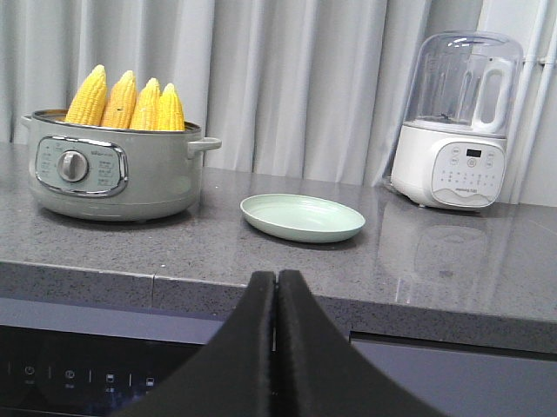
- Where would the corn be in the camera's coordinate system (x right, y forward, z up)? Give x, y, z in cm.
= [-29.4, 67.7, 14.2]
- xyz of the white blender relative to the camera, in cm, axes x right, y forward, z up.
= [33.8, 86.7, 7.7]
